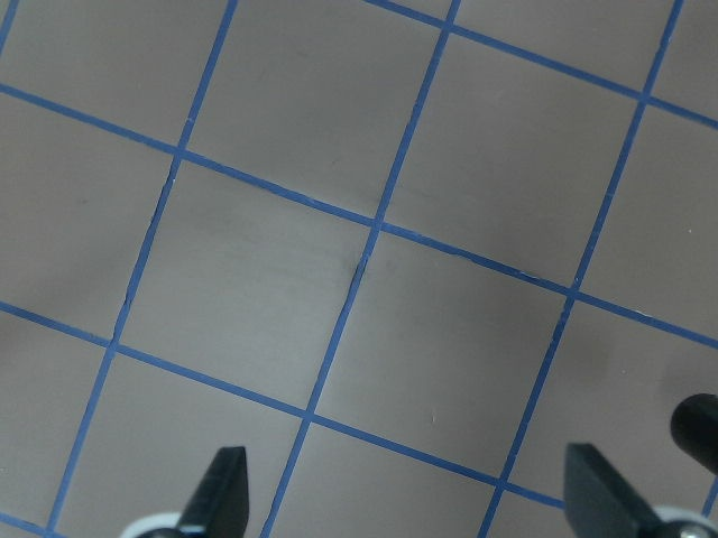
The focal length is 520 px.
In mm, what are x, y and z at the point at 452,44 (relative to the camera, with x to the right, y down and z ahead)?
(102, -256, 593)

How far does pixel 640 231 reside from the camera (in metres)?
0.600

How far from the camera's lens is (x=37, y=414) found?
1.982 feet

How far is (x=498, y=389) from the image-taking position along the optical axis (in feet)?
1.985

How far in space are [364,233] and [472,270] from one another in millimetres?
133

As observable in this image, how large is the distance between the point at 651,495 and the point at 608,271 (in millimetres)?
270

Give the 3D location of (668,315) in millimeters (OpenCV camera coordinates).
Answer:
(354, 55, 603)

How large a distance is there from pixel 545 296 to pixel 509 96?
0.767 feet

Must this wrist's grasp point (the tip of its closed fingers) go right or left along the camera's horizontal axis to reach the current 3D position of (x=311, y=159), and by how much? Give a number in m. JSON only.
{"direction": "left", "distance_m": 0.072}

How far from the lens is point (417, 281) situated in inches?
23.67

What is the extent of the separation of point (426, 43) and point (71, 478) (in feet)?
2.146

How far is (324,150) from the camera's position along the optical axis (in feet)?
1.957

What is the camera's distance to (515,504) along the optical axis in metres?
0.609

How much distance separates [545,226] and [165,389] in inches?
18.90

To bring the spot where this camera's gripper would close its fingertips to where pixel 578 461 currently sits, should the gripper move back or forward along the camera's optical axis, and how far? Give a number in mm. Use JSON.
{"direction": "back", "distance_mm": 24}

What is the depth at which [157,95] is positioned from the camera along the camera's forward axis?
0.594 m

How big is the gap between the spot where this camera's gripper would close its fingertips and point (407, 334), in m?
0.445

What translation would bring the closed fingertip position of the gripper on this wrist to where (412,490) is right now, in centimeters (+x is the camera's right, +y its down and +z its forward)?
(4.5, 20.3, 44.8)

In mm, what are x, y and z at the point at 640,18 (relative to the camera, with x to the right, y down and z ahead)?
(317, -286, 592)

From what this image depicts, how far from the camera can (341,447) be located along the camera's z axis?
607mm

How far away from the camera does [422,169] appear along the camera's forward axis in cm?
59.8

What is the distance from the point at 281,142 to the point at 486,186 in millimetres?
241
